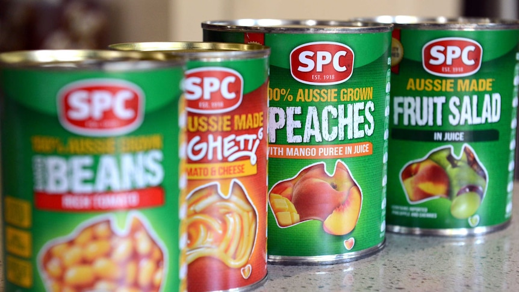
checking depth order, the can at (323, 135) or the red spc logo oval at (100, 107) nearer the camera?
The red spc logo oval
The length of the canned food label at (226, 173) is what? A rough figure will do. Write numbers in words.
Four inches
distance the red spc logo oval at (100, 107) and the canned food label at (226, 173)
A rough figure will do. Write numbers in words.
Three inches
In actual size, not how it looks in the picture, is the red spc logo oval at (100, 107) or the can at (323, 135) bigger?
The can
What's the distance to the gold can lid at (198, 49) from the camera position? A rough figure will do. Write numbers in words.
Twenty-one inches
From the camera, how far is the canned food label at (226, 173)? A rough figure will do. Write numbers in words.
Twenty inches
